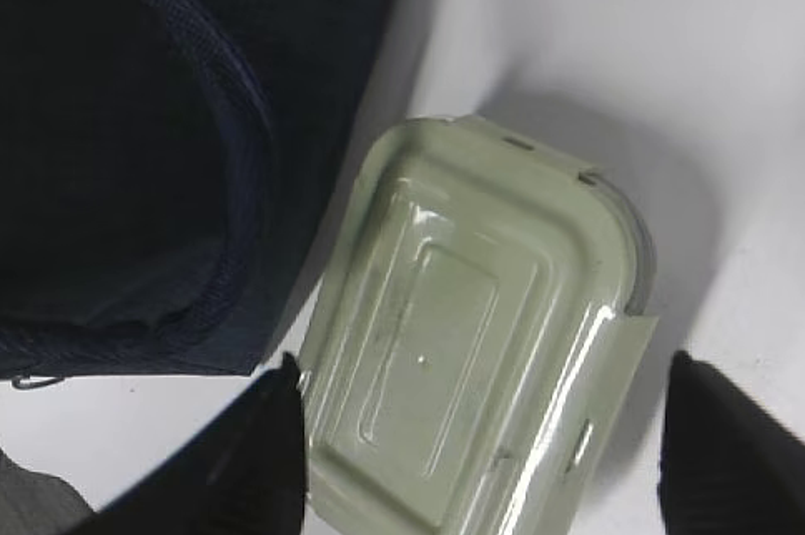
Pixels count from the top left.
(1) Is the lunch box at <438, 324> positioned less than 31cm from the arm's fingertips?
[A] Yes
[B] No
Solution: [A]
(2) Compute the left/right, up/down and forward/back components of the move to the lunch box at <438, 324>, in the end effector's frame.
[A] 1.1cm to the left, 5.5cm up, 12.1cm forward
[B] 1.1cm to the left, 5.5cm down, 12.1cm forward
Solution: [B]
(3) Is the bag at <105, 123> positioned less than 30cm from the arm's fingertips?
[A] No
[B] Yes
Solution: [B]
